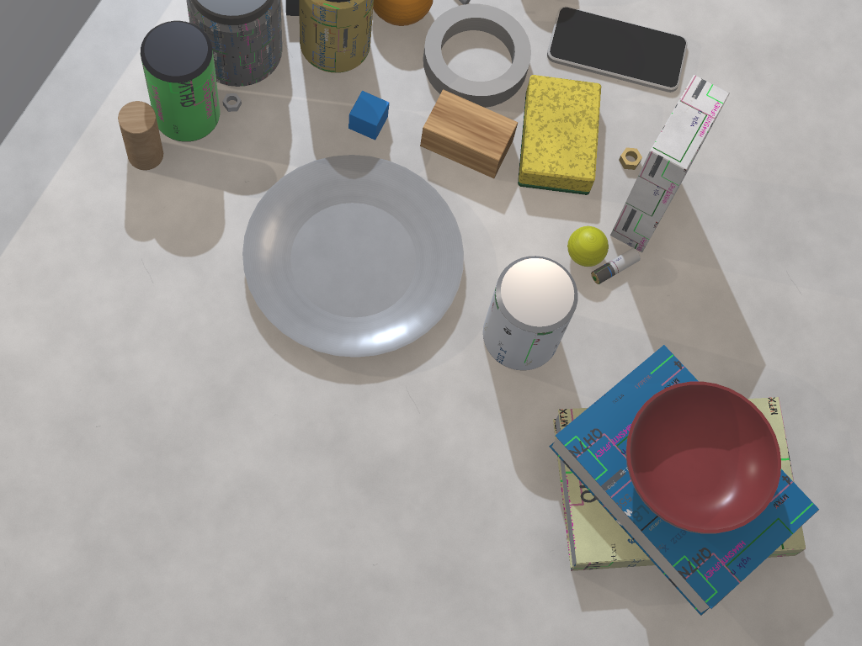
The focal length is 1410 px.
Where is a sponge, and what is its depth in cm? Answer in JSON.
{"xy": [560, 135], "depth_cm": 139.6}
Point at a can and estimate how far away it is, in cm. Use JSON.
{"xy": [529, 312], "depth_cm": 124.2}
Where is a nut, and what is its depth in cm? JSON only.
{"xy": [631, 153], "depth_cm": 142.7}
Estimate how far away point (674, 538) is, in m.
1.223
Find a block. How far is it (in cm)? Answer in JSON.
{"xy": [468, 134], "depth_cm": 138.1}
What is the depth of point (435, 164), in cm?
141.1
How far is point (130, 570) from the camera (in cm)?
124.2
